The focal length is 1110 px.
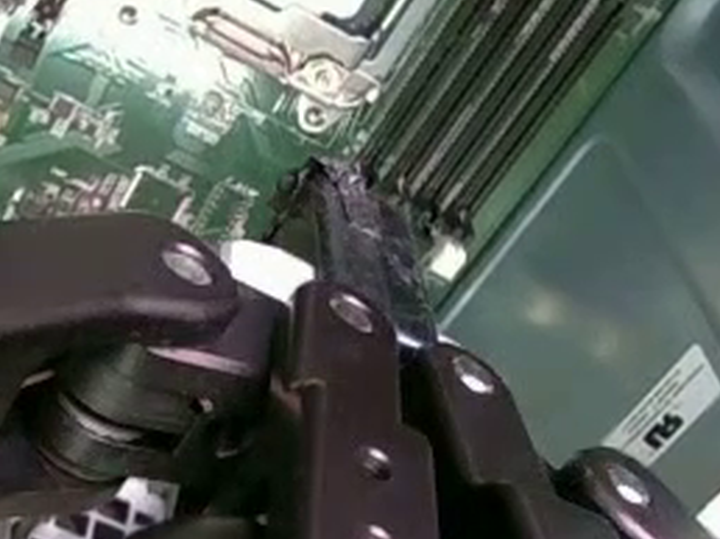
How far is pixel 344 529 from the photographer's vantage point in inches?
3.36

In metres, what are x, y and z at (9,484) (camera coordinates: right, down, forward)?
(-0.034, 0.021, 0.105)

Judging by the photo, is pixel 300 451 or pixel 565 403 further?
pixel 565 403

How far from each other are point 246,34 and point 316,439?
0.21m

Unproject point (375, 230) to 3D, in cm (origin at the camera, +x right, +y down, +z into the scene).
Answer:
(0.2, -0.5, 16.1)

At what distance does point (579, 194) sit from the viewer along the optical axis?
0.30m

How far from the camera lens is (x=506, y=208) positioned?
320 mm

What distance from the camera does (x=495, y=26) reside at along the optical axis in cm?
29.2

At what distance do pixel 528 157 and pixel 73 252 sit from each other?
0.722 feet

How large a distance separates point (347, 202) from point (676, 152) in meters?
0.12

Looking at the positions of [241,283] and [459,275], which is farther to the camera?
[459,275]

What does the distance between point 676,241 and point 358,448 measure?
0.16 m

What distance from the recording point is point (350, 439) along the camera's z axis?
0.324ft

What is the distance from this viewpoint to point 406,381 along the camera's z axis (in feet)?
0.43

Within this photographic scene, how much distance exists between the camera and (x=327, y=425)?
9.9cm

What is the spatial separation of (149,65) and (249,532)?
222 mm

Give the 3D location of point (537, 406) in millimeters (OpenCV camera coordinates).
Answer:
(41, 32, 264)

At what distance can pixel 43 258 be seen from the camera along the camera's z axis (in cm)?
10.4

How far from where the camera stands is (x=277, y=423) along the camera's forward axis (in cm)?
10.5

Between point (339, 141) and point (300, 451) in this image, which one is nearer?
point (300, 451)

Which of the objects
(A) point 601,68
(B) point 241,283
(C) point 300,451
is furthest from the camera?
(A) point 601,68

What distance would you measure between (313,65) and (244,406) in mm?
187

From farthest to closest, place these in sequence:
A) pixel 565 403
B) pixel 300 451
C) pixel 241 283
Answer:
pixel 565 403, pixel 241 283, pixel 300 451
